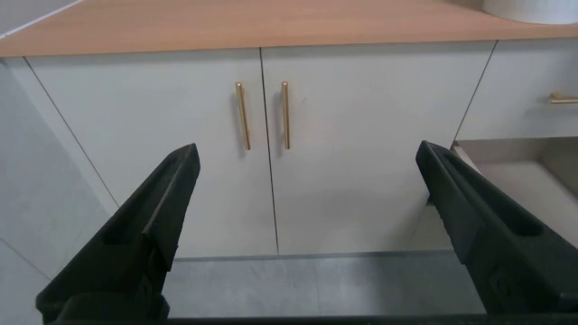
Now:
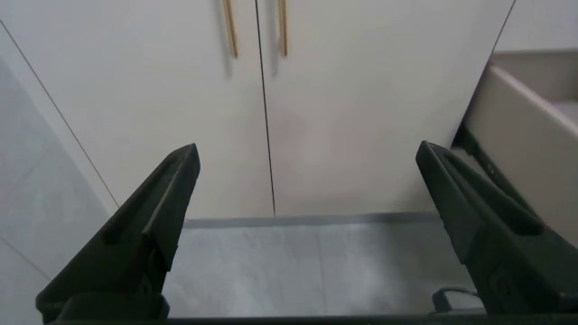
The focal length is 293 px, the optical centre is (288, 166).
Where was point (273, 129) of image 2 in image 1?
[277, 193]
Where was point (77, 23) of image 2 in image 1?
[122, 124]
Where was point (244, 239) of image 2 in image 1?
[251, 271]
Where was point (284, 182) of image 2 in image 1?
[286, 230]
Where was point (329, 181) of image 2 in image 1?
[324, 228]
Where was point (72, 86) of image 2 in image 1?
[114, 165]
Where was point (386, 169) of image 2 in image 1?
[373, 219]
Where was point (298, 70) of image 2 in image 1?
[298, 154]
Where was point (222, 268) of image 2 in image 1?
[232, 298]
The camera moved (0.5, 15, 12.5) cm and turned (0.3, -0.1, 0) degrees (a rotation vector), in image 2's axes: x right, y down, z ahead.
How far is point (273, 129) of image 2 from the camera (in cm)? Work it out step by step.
In image 1: (277, 193)
Lens distortion: small
Without the rotation = (277, 193) rotated by (-0.3, 0.1, 0) degrees = (278, 195)
Parallax in y = 195 - 129 = 66 px
Pixels from centre = 195 - 166 = 29 px
Depth = (focal length × move down - pixels from centre × move ahead) / parallax = (293 × 15 - 29 × 12.5) / 66 = (4395 - 362.5) / 66 = 4032.5 / 66 = 61.1 cm
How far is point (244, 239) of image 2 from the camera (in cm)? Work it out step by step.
In image 1: (251, 271)
Lens distortion: small
Without the rotation = (251, 271) rotated by (-0.3, 0.1, 0) degrees = (251, 273)
Parallax in y = 273 - 239 = 34 px
Pixels from centre = 273 - 166 = 107 px
Depth = (focal length × move down - pixels from centre × move ahead) / parallax = (293 × 15 - 107 × 12.5) / 34 = (4395 - 1337.5) / 34 = 3057.5 / 34 = 89.9 cm
